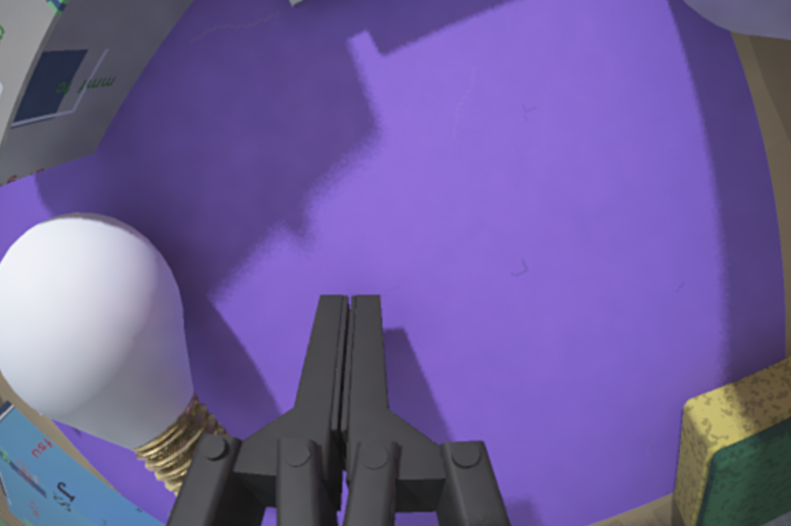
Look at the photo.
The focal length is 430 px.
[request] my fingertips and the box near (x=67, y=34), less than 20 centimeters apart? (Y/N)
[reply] Y
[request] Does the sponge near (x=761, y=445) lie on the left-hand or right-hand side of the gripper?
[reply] right
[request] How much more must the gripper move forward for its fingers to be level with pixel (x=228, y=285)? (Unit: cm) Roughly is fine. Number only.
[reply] 1
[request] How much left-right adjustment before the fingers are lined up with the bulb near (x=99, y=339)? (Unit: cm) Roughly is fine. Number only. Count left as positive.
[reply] +5
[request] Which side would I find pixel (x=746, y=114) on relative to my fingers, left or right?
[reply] right
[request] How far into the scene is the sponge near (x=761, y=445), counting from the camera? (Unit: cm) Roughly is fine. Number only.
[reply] 8
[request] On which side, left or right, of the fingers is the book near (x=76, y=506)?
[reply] left
